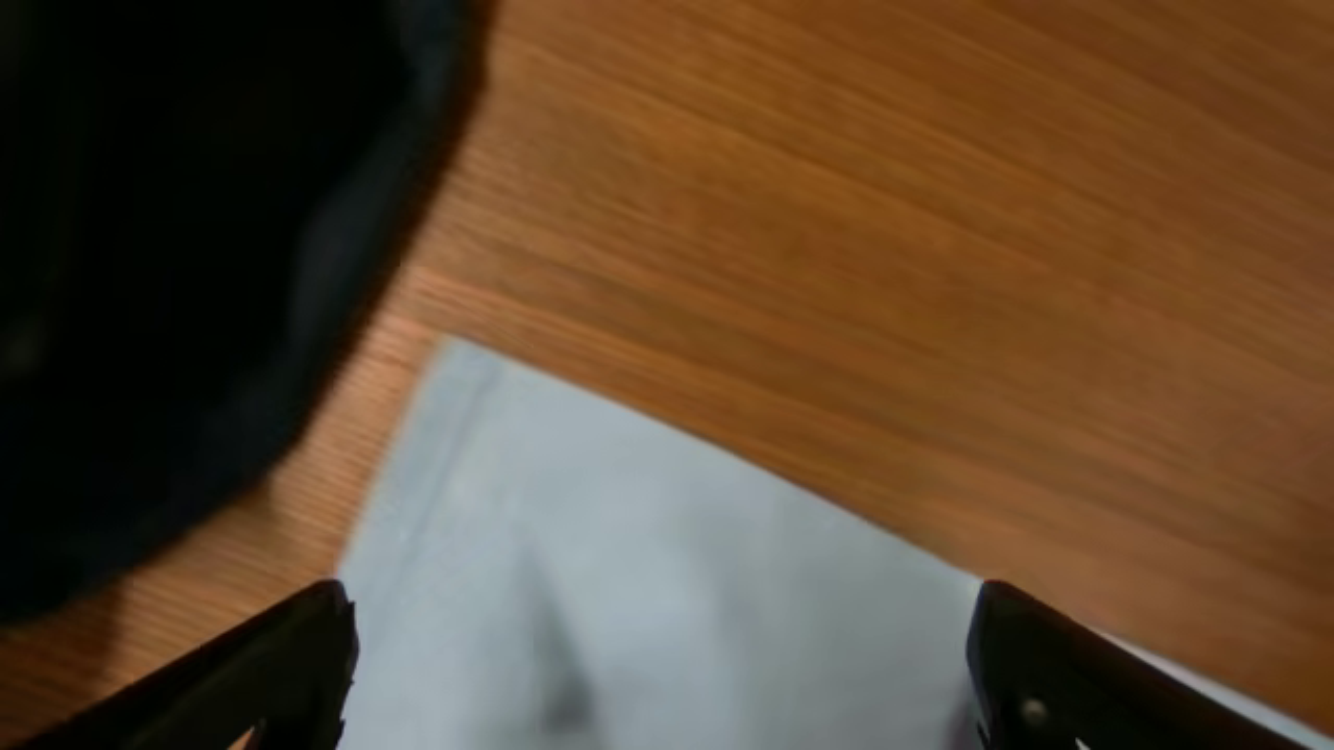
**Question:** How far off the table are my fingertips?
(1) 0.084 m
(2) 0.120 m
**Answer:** 1

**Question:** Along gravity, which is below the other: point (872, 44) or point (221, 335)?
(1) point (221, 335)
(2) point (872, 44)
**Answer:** 2

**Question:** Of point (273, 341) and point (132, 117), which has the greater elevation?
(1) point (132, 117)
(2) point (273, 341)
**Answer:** 1

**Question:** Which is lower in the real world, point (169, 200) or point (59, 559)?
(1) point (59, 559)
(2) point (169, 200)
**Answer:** 1

